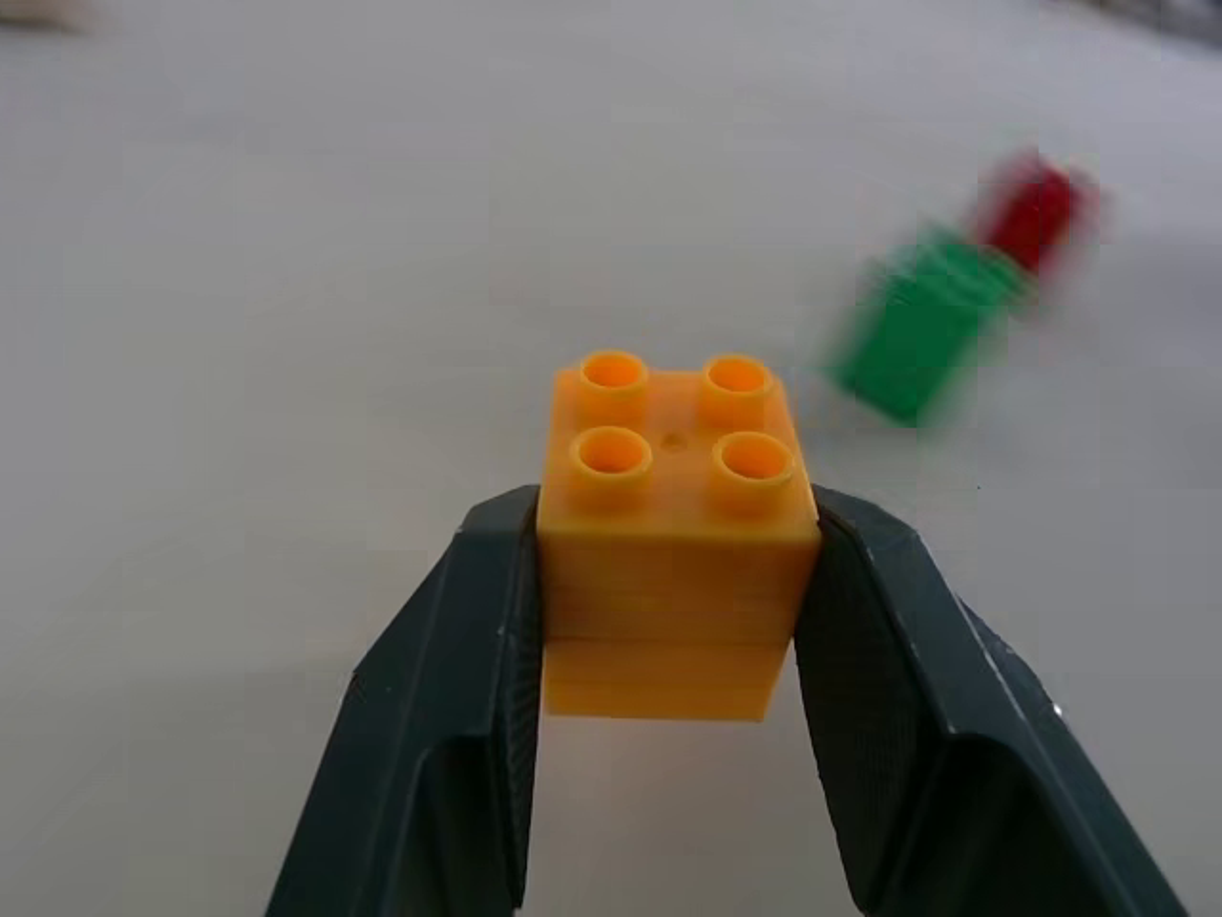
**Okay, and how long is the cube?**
4.6 centimeters

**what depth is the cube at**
8.4 centimeters

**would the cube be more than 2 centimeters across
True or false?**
true

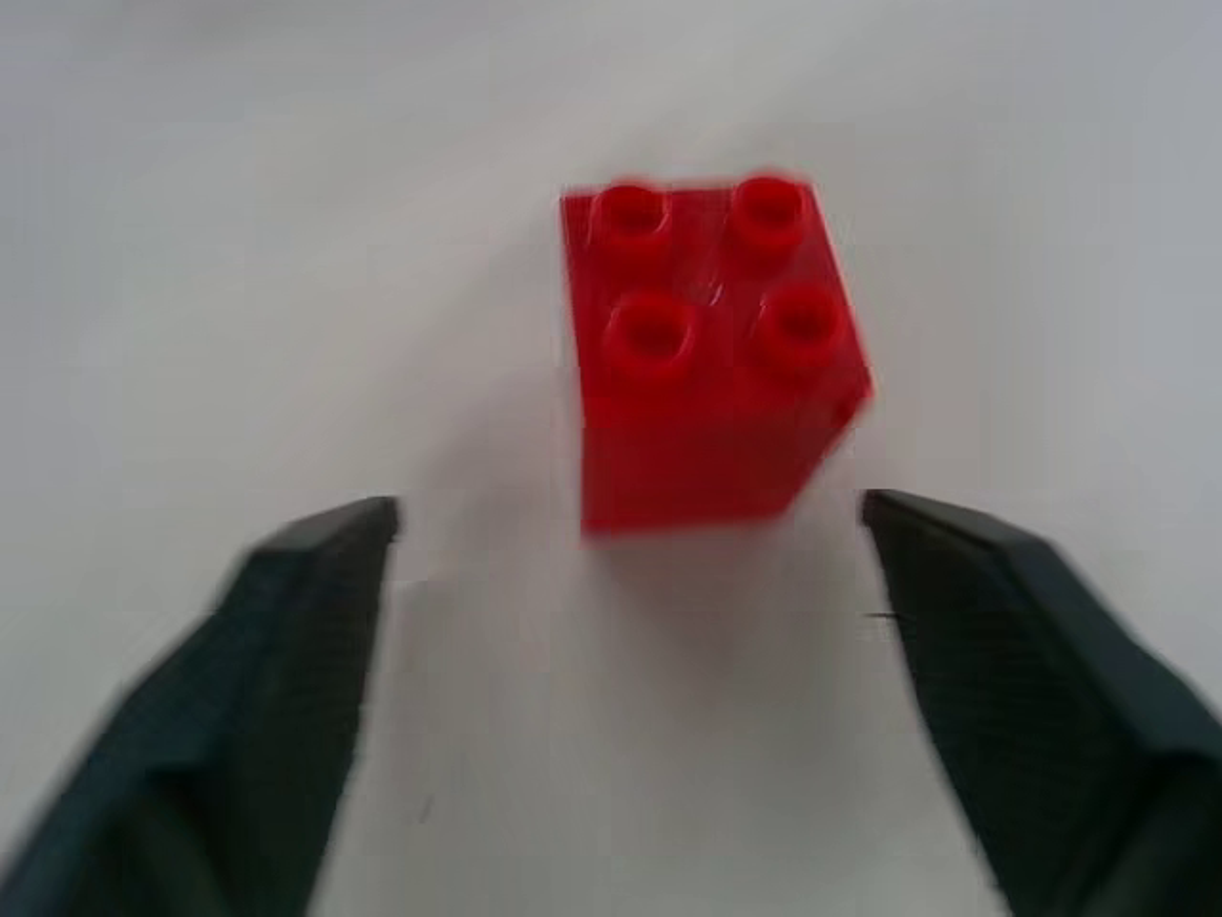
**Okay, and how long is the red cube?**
4.8 centimeters

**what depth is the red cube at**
8.9 centimeters

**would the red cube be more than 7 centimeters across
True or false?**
false

